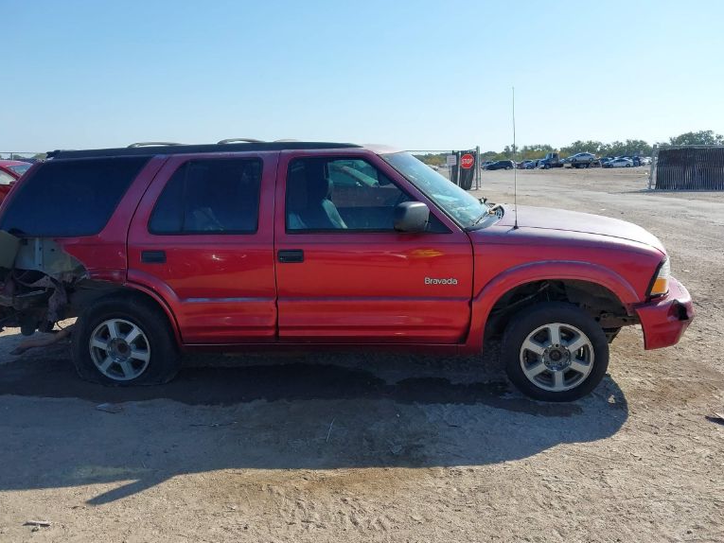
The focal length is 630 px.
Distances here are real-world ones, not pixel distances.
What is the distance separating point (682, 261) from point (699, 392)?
5887 mm

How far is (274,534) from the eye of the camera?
314cm

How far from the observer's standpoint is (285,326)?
4.84 m

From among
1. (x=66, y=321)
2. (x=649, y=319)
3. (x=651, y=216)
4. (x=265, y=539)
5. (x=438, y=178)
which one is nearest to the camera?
(x=265, y=539)

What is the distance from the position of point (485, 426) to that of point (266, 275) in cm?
192

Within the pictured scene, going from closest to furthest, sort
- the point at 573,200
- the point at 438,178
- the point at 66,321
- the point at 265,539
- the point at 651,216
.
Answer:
1. the point at 265,539
2. the point at 438,178
3. the point at 66,321
4. the point at 651,216
5. the point at 573,200

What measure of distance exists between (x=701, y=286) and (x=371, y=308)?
221 inches

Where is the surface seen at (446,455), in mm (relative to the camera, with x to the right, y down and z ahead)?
(522, 1141, 3911)

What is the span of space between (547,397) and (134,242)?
3364 millimetres

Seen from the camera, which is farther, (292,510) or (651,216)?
(651,216)

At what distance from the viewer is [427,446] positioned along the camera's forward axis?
4.02 m

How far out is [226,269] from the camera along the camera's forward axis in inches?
189

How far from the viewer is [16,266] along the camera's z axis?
17.0 feet

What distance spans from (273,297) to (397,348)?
103cm

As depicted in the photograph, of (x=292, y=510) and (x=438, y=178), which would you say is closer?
(x=292, y=510)

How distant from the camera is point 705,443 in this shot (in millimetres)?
4037

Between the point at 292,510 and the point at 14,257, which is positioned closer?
the point at 292,510

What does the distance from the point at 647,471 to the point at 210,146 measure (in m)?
3.88

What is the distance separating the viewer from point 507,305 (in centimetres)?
487

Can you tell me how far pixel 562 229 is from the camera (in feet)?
15.6

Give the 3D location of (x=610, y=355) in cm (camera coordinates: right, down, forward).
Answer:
(225, 76, 571)

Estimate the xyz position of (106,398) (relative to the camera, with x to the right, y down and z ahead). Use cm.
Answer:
(-199, 99, 488)

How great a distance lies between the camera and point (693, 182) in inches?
1120
